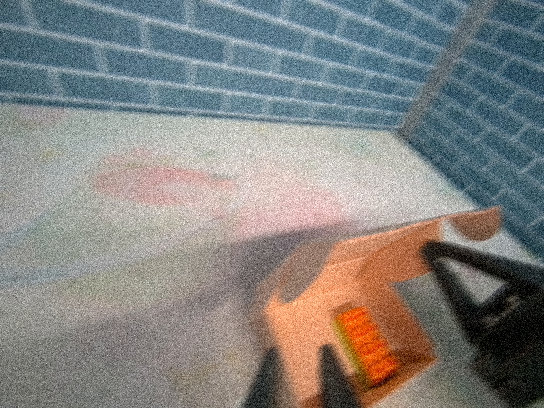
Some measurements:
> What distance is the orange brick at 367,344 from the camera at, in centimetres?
23.4 cm.
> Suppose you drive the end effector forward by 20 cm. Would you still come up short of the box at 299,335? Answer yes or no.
No.
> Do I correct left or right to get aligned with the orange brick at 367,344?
Right.
